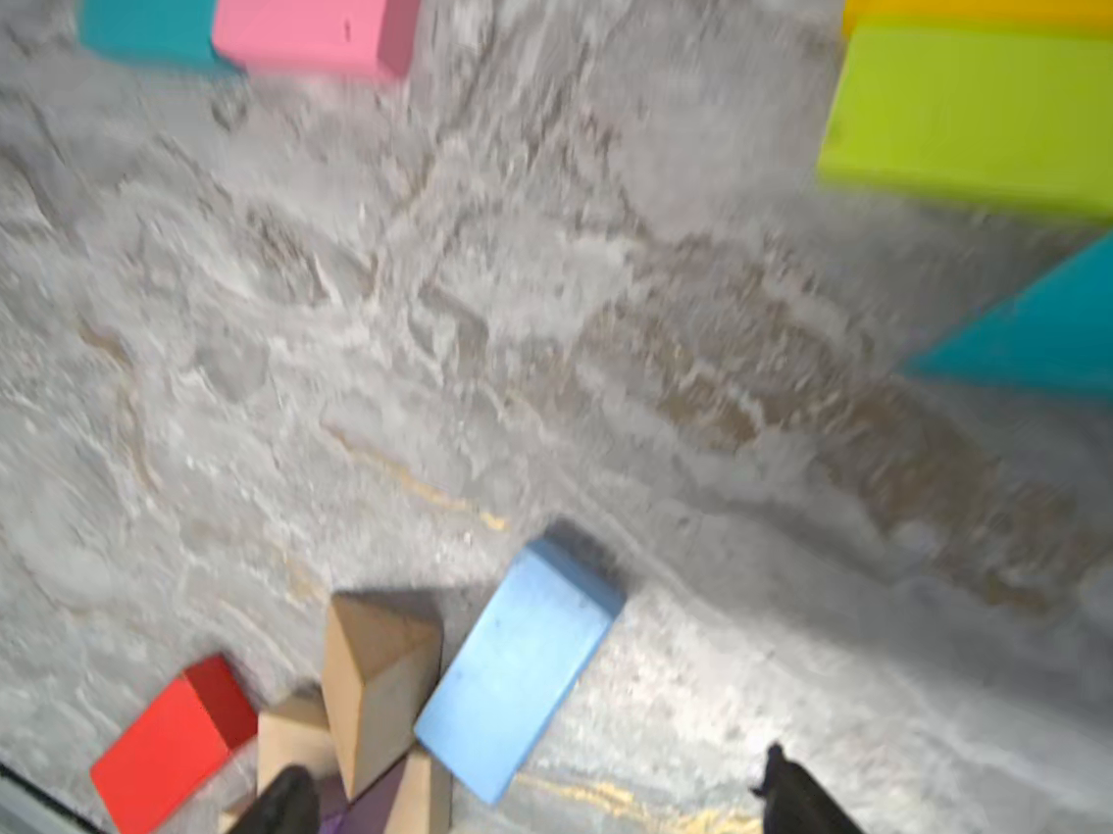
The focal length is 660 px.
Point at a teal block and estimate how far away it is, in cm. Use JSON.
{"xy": [146, 11], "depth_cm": 20.8}
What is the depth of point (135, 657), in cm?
23.4
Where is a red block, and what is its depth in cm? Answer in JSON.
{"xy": [198, 721], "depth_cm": 20.8}
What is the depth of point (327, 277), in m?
0.205
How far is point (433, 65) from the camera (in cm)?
19.2
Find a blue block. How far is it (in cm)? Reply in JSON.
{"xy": [531, 644], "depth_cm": 17.0}
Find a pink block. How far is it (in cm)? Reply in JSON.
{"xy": [316, 7], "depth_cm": 18.8}
